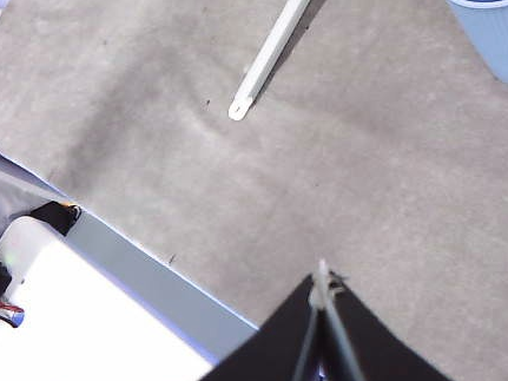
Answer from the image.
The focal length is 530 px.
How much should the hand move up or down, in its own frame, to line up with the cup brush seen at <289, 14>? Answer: 4.1 centimetres up
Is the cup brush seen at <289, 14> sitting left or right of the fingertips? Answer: Left
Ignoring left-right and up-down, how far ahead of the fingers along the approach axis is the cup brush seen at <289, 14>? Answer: Approx. 40.9 centimetres
